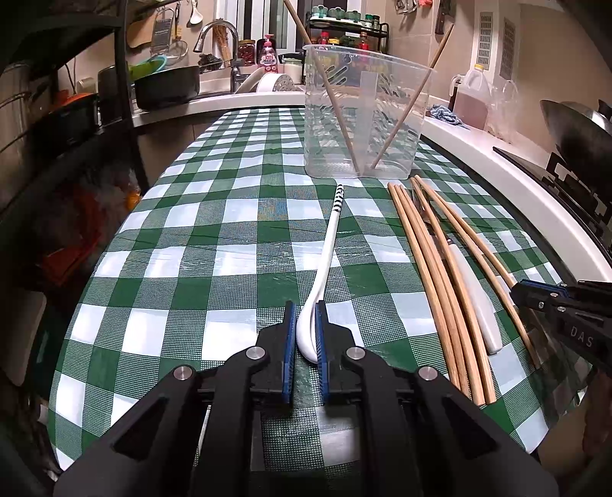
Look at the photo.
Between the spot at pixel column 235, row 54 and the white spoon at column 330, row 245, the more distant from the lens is the spot at pixel column 235, row 54.
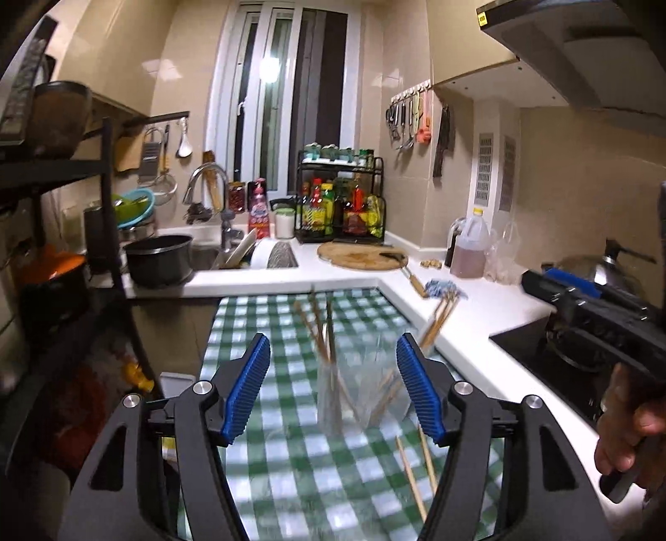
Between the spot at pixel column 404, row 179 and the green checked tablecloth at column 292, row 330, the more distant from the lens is the spot at pixel column 404, row 179.
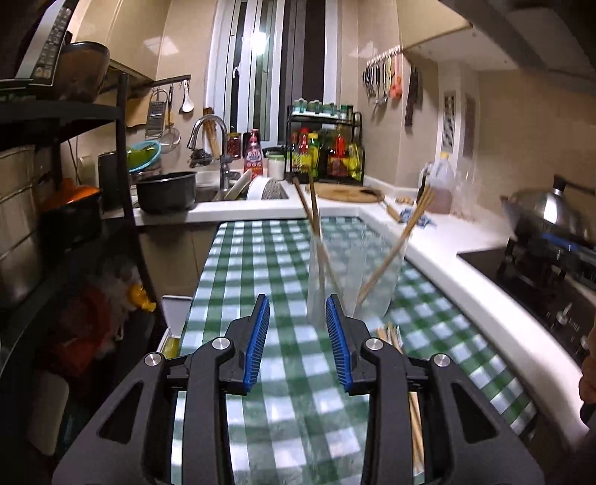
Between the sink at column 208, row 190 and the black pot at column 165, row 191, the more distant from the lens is the sink.
